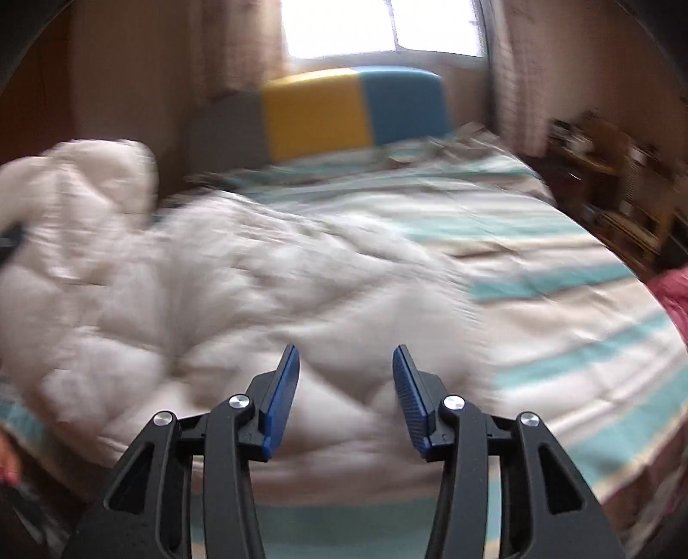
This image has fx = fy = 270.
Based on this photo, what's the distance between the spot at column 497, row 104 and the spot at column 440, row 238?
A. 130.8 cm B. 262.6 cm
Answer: A.
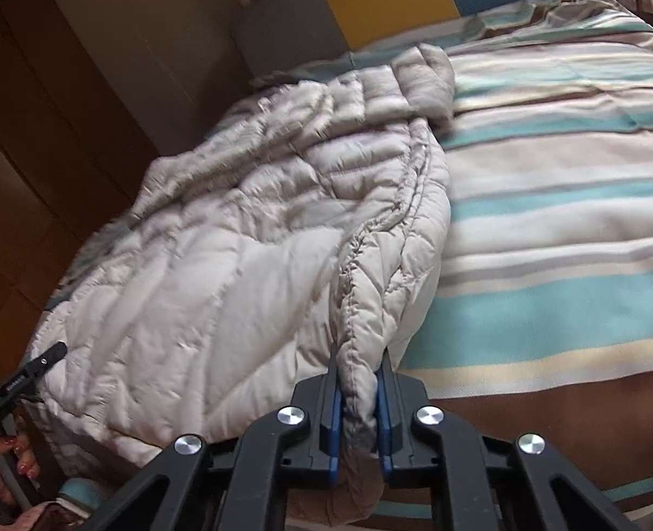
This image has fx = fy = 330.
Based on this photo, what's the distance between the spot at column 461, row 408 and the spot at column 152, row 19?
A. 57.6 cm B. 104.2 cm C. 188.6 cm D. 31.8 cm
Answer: C.
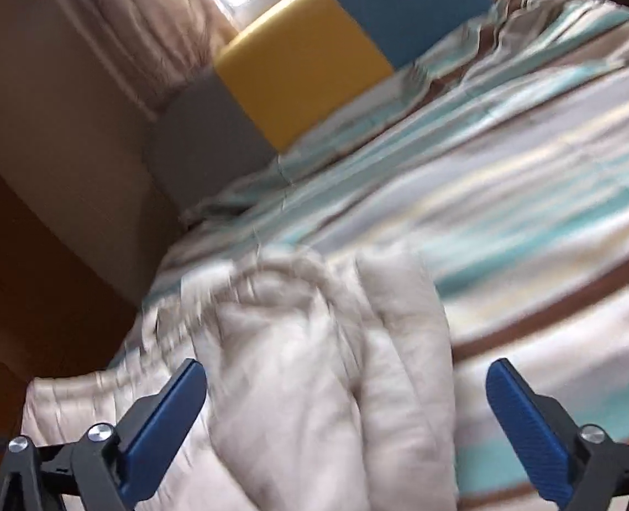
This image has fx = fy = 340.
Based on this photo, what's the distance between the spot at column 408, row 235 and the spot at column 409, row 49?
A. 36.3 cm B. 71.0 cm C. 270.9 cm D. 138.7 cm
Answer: B.
